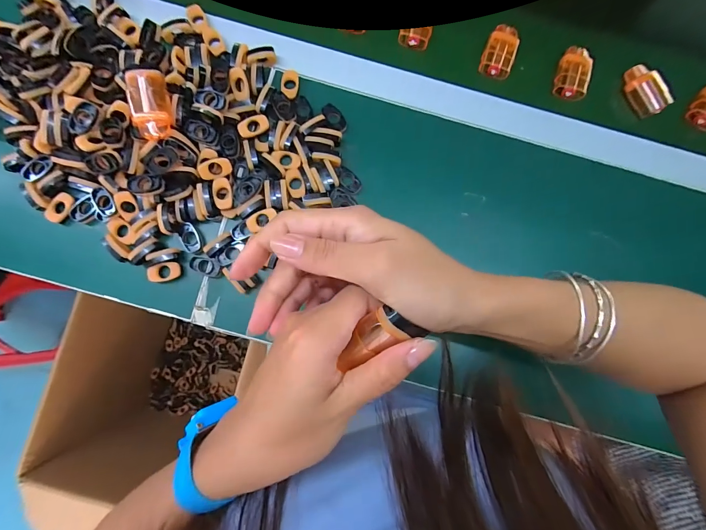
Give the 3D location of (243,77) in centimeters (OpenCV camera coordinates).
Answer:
(-11.7, -19.9, 35.5)

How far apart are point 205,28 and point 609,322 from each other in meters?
0.475

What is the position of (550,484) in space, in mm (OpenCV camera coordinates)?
(98, 109, 165)

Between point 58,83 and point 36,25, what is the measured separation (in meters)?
0.082

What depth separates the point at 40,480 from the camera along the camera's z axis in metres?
0.616

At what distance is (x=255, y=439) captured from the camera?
163mm

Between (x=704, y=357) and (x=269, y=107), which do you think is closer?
(x=704, y=357)

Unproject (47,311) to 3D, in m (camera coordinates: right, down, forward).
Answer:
(-1.058, 0.162, 1.150)

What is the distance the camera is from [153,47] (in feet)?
1.194

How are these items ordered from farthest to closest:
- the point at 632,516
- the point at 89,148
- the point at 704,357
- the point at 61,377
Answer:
1. the point at 61,377
2. the point at 89,148
3. the point at 704,357
4. the point at 632,516

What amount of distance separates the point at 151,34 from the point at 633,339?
0.538 metres

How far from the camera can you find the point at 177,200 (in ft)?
1.136

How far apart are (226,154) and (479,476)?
1.163 ft

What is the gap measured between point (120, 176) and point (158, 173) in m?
0.041

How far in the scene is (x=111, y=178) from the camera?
33.9 cm

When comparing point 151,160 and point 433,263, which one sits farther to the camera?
point 151,160

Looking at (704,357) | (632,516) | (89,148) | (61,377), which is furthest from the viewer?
(61,377)

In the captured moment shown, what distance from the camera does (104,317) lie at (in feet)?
2.216

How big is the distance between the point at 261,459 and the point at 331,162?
0.942 ft

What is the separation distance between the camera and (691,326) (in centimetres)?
21.1

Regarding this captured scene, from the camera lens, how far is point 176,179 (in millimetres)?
342

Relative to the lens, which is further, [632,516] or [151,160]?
[151,160]

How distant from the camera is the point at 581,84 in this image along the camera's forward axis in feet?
1.257
